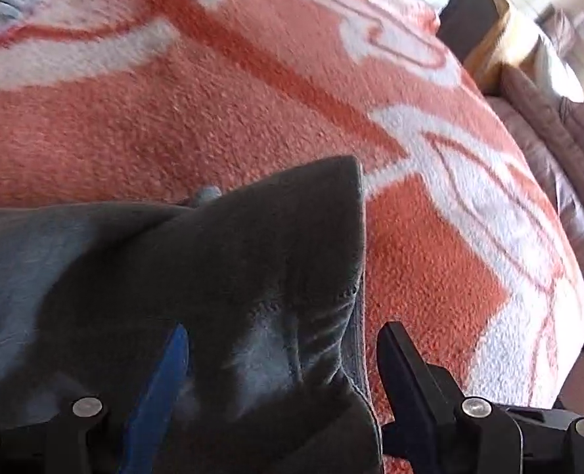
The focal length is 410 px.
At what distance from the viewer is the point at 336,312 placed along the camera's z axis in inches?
6.00

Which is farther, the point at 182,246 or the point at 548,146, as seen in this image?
the point at 548,146

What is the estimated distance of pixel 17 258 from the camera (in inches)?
5.29

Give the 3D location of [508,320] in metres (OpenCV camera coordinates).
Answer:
(0.226, 0.088, 0.377)

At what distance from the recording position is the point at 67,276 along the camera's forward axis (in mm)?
150

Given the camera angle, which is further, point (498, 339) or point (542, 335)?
point (542, 335)

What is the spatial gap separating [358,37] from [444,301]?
352mm

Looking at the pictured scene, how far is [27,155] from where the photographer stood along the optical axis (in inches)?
8.02

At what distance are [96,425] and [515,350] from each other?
0.41 metres

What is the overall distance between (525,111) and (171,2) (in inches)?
45.13

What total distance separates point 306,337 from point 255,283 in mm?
29

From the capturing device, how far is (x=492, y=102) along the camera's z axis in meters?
1.06

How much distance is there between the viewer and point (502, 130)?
0.65 m

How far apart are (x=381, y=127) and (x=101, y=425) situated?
391 millimetres

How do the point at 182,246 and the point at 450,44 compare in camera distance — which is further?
the point at 450,44

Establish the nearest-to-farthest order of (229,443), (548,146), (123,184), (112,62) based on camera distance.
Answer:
(229,443) < (123,184) < (112,62) < (548,146)

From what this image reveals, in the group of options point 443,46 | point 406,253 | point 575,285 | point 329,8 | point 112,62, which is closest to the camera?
point 112,62

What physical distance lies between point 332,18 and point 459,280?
14.06 inches

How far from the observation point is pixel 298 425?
0.514 ft

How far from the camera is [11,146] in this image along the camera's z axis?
198 mm

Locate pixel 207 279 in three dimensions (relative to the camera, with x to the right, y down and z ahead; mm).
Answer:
(-33, 17, 156)

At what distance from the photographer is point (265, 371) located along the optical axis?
15.5cm

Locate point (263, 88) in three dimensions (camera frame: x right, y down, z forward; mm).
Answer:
(-25, -128, 336)
